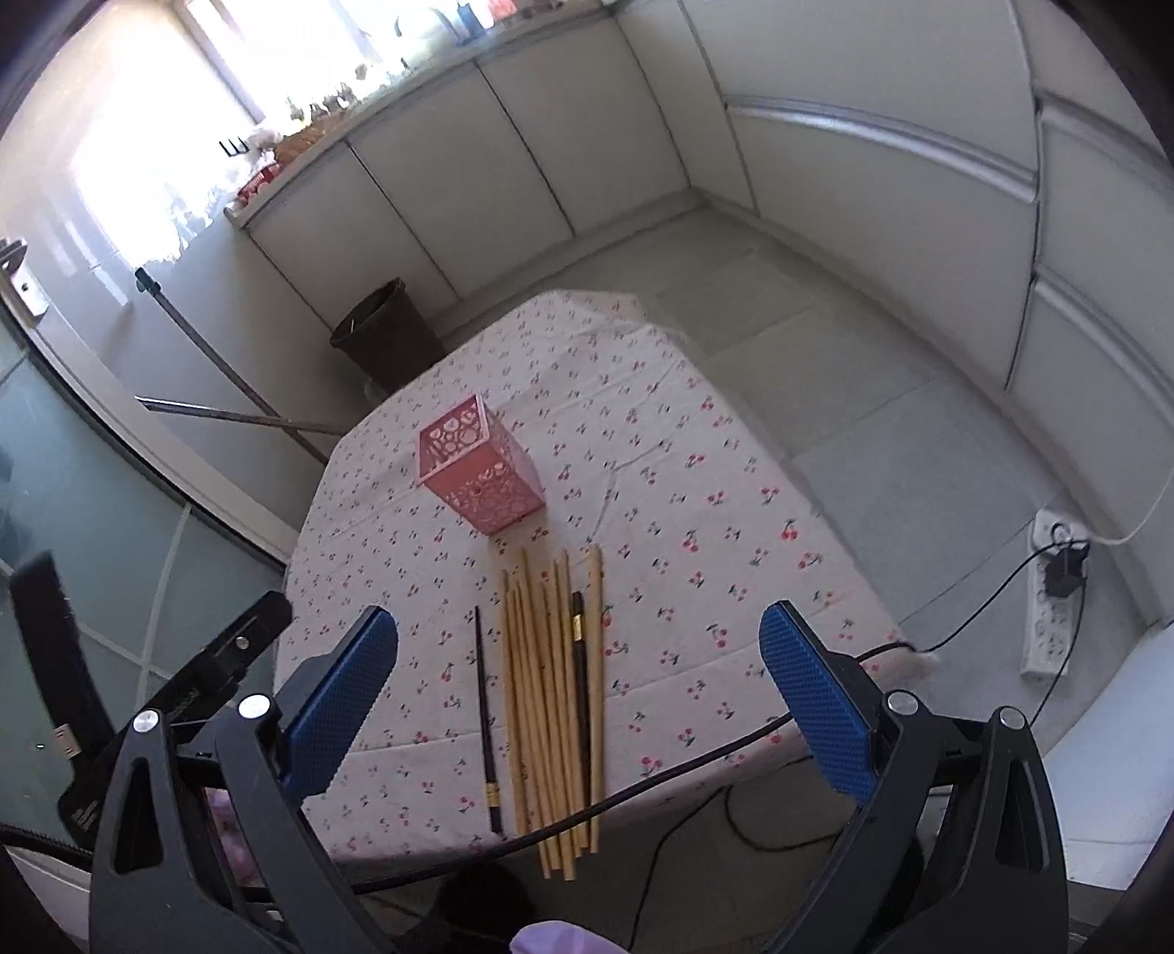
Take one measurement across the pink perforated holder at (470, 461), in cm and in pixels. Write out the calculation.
Real size ~ 12.1 cm
Edges: (435, 421), (515, 520)
Size in the image = sqrt((515 - 435)**2 + (520 - 421)**2) = 127 px
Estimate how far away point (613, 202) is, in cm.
117.0
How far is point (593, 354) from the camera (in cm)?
53.1
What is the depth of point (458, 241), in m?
1.153
